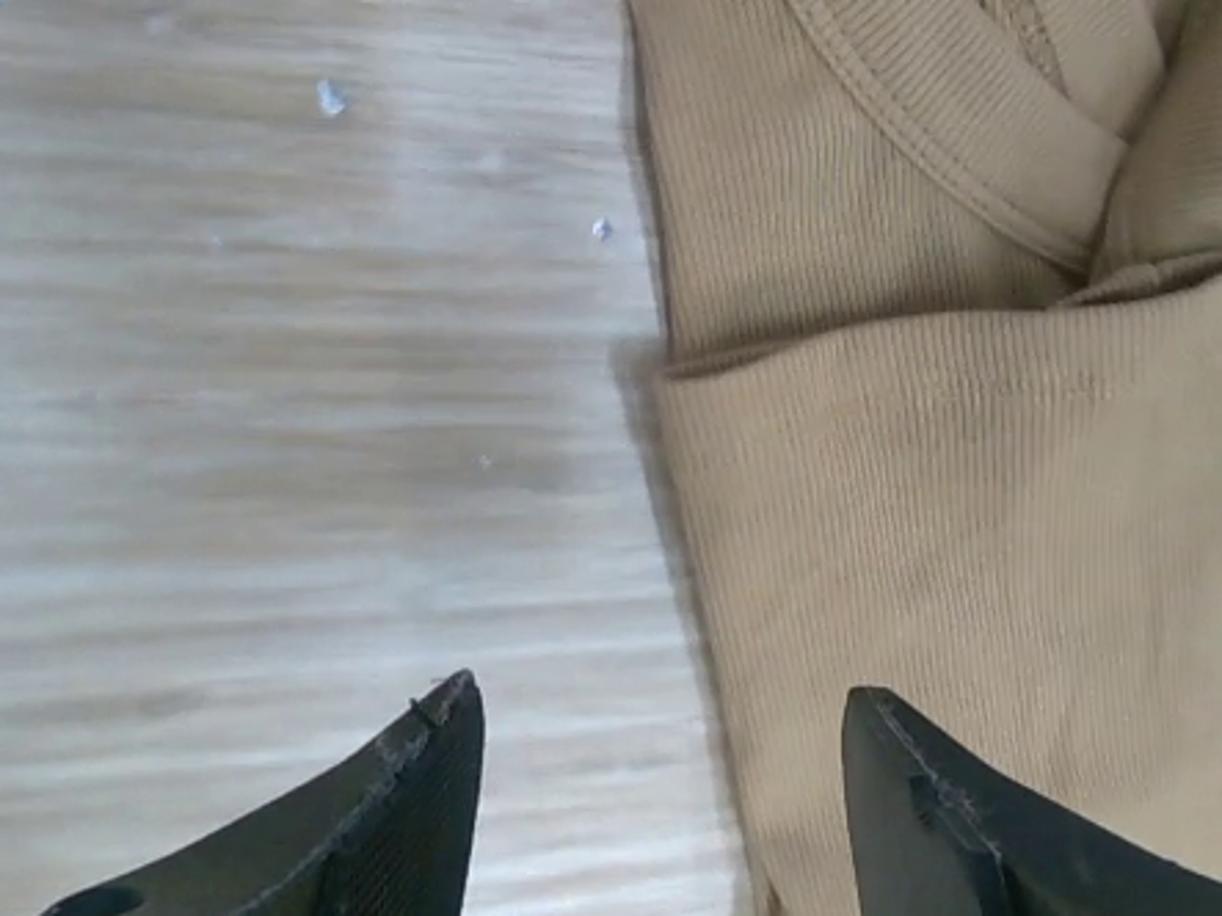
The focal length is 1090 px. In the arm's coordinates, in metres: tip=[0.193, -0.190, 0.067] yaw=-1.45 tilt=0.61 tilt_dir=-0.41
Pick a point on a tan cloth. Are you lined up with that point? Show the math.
Tan cloth: at (1074, 213)
Going straight down, the gripper lands at: (568, 566)
Offset right in the picture ≈ 0.096 m
Offset up in the picture ≈ 0.061 m
Picture right, in the arm's axes = (cos(yaw), sin(yaw)) = (cos(-1.45), sin(-1.45)) = (0.121, -0.993)
Picture up, in the arm's axes = (-sin(yaw), cos(yaw)) = (0.993, 0.121)
Move = offset right × picture right + offset up × picture up = 0.096 × (0.121, -0.993) + 0.061 × (0.993, 0.121) = (0.072, -0.088) m
New position = tip + move = (0.193, -0.190) + (0.072, -0.088) = (0.265, -0.278) m
Distance to move = √(0.072² + (-0.088)²) = 0.114 m
Lined up (within 0.02 m)? 0.114 ≥ 0.02, so no
